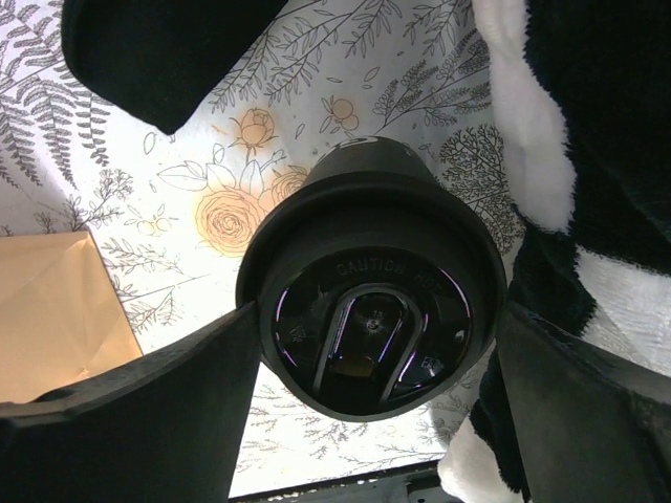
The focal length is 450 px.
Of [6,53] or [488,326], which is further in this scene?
[6,53]

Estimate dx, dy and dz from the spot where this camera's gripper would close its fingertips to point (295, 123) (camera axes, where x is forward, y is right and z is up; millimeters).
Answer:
(83, -34, 84)

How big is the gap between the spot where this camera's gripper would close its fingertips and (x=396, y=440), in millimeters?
234

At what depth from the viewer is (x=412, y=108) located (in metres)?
0.223

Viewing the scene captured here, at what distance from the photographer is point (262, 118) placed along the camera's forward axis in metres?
0.231

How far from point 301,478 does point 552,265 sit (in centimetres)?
30.3

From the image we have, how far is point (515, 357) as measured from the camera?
0.393 feet

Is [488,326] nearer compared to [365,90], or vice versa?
[488,326]

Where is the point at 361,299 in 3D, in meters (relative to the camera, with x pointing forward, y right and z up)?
(0.134, 0.008, -0.014)

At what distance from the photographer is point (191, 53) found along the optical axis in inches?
8.13

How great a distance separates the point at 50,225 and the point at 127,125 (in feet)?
0.262

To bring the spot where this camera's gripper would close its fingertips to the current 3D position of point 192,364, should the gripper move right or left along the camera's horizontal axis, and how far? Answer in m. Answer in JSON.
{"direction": "left", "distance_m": 0.044}

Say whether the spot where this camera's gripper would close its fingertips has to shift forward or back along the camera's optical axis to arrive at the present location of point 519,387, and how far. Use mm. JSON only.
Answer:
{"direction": "back", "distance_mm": 31}

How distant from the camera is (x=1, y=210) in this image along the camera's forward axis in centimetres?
26.6

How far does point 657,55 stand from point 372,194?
7.5 cm

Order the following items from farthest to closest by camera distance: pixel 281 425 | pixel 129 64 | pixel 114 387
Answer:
pixel 281 425 → pixel 129 64 → pixel 114 387

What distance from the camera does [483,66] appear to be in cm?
21.1

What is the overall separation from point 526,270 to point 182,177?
18.0cm

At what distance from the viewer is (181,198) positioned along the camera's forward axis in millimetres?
255

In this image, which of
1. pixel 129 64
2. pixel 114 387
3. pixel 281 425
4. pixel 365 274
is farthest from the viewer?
pixel 281 425

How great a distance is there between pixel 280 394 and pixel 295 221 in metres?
0.220

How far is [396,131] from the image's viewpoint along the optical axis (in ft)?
0.752

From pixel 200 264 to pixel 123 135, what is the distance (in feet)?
0.262

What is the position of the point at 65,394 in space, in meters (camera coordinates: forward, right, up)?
(0.082, -0.046, -0.025)

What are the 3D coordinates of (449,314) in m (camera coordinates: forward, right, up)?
(0.134, 0.035, -0.019)

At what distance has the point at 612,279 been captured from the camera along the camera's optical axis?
11.8 cm
